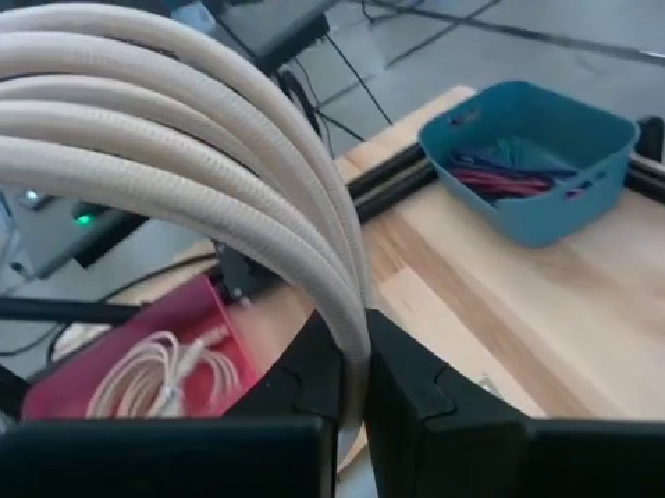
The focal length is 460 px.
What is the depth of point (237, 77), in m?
0.093
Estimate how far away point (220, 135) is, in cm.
8.4
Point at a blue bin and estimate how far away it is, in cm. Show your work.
Pixel: (559, 134)
Edge pixels: (425, 126), (616, 197)
Span in the image = sqrt((616 - 425)^2 + (197 - 126)^2) = 204 px
Physical span ≈ 22.7 cm
Distance = focal length * physical span / span in the image = 460 * 22.7 / 204 = 51.2 cm
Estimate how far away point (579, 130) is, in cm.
48.8
